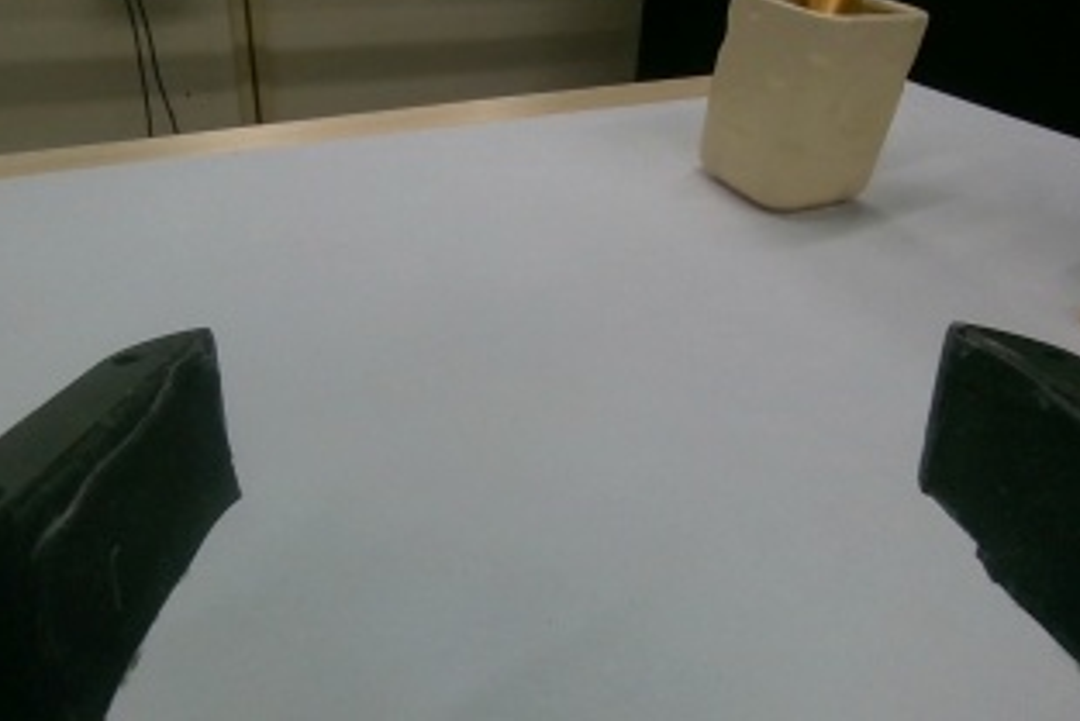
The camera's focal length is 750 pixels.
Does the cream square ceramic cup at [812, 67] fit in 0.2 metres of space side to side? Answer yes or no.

Yes.

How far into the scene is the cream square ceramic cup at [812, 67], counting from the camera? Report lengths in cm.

It's about 37.5 centimetres away.

